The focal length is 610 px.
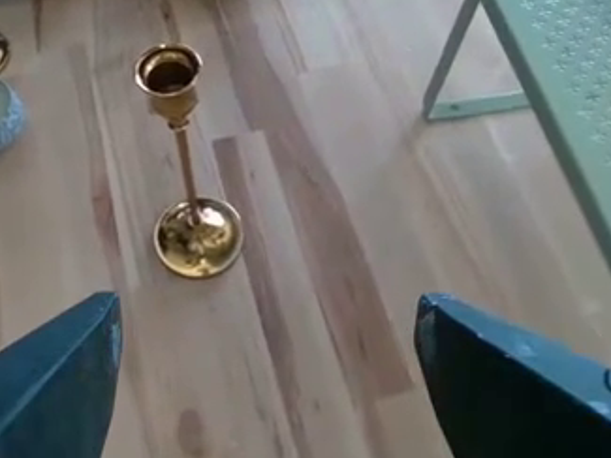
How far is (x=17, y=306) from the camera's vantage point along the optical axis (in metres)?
0.424

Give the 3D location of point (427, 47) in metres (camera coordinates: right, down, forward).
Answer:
(0.106, -0.163, 0.558)

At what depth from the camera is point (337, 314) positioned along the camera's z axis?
1.454 ft

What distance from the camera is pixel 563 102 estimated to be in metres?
0.346

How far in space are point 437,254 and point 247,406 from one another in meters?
0.179

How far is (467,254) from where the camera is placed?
1.550 ft

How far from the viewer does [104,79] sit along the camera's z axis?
518 mm

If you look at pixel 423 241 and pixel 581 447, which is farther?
pixel 423 241

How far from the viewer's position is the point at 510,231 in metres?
0.483

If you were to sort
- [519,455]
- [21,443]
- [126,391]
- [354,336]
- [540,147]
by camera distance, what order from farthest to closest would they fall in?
[540,147] → [354,336] → [126,391] → [519,455] → [21,443]

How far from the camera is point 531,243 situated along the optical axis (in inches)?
18.91

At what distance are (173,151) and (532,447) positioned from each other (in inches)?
17.48

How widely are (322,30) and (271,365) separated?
310 millimetres

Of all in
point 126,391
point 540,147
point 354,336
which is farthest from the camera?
point 540,147

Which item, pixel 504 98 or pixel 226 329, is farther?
pixel 504 98

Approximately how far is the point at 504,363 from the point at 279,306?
36.3 cm

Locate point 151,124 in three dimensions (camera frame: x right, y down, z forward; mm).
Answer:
(-132, -89, 502)

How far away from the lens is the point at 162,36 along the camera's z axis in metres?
0.544

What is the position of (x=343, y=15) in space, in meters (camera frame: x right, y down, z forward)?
(0.033, -0.199, 0.569)

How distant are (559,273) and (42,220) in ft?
1.281

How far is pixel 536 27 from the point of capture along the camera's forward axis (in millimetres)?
370

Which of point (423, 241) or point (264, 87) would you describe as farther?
point (264, 87)

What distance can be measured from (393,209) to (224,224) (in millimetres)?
131
